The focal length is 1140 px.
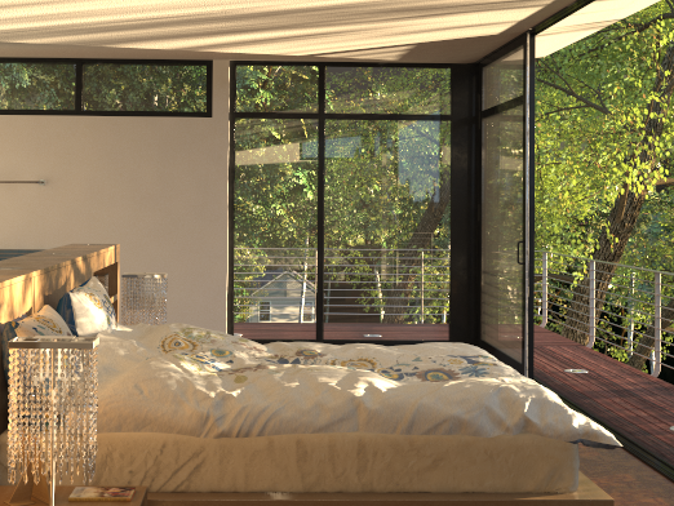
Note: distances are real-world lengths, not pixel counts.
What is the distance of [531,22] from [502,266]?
2107mm

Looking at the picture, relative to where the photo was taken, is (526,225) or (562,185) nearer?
(526,225)

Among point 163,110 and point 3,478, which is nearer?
point 3,478

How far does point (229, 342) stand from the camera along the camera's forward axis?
5.03 m

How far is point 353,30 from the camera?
6.66 metres

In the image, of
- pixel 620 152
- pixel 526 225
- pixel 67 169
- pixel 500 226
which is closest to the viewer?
pixel 526 225

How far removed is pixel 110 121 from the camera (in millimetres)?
9681

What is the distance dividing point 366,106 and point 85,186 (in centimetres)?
252

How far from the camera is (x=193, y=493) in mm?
3929

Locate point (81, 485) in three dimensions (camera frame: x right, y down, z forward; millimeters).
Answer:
(-821, 746, 3694)

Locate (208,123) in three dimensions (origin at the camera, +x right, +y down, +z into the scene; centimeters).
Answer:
(-111, -112, 974)

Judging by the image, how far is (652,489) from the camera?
5.20 m

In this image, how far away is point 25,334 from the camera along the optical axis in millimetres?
3965

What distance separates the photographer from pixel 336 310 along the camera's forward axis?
32.8 ft

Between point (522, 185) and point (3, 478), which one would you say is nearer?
point (3, 478)

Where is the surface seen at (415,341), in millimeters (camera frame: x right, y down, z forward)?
(676, 766, 10065)

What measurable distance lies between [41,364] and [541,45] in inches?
277

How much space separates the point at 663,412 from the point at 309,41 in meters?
3.10

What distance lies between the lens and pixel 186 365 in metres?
4.27

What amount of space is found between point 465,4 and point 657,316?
340 cm

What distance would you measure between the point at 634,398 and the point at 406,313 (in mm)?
2858

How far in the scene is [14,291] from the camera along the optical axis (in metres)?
4.18

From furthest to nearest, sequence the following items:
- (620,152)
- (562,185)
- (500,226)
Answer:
1. (562,185)
2. (620,152)
3. (500,226)
